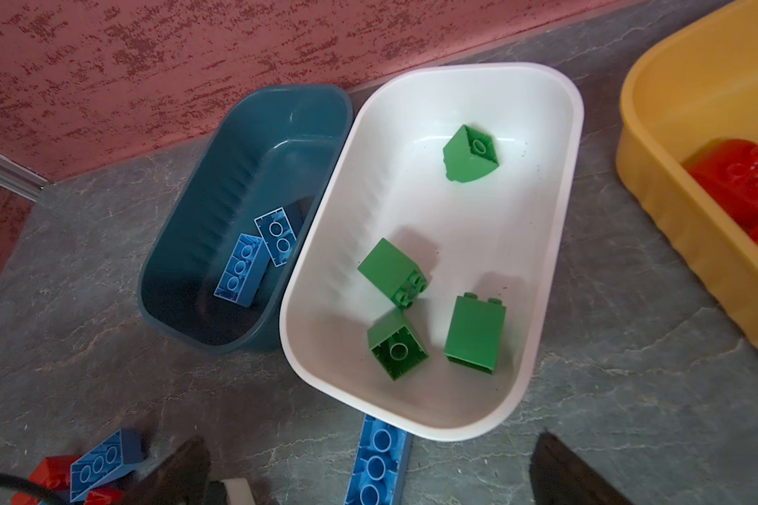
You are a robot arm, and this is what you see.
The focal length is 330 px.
In the image, the sideways direction toward the oblong blue lego @ (114, 459) for the gripper is left.
To place the white container @ (480, 230) at the yellow-orange container @ (745, 75), the robot would have to move it horizontally to the right in the image.
The vertical direction in the picture that takes the oblong blue lego @ (114, 459) to the white container @ (480, 230) is up.
Looking at the image, the white container @ (480, 230) is positioned relative to the yellow-orange container @ (745, 75) in this vertical direction: down.
